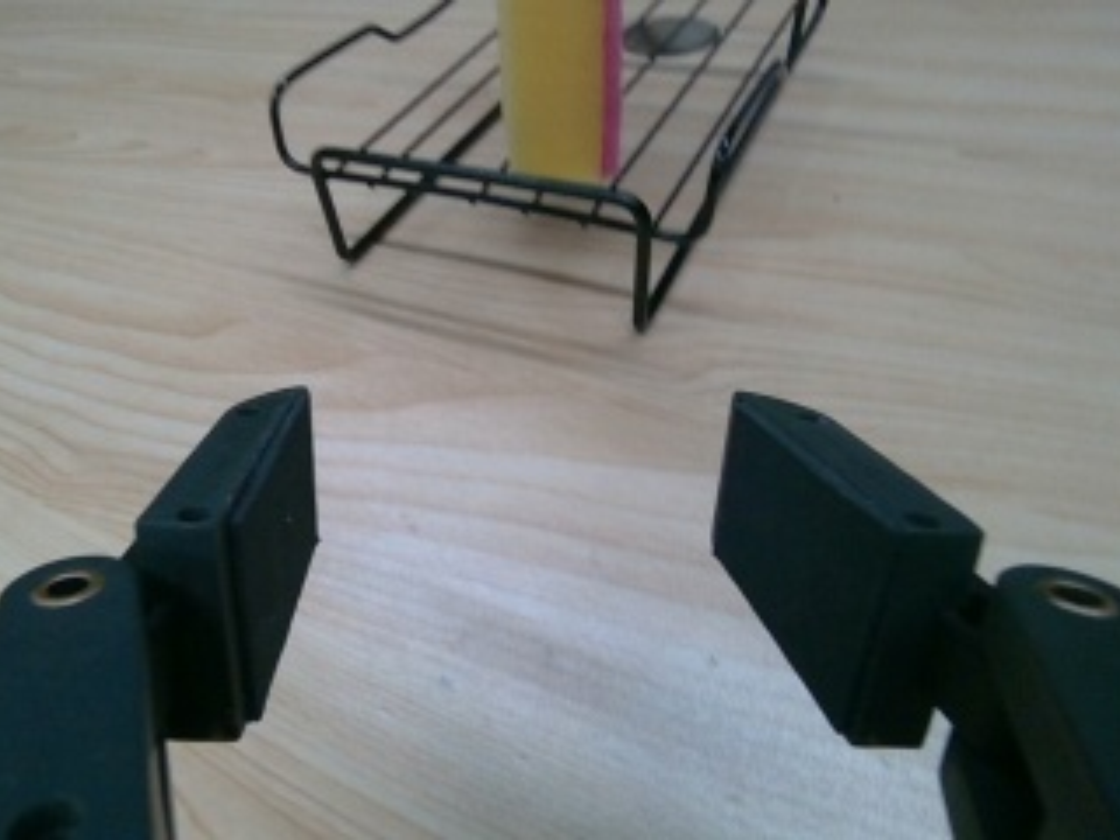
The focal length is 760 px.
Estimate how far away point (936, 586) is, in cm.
7.2
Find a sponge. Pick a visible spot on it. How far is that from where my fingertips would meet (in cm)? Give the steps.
Where the fingertips would meet: at (513, 478), depth ≈ 11.2 cm
Sponge: at (582, 85), depth ≈ 19.6 cm
Ahead = object depth - fingertip depth = 19.6 - 11.2 = 8.4 cm
Right of the fingertips ≈ 2.5 cm
Down from the fingertips ≈ -9.5 cm
Distance = √(ahead² + right² + down²) = √(8.4² + 2.5² + (-9.5)²) = 12.9 cm
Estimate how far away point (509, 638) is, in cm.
16.4
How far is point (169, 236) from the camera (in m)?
0.300
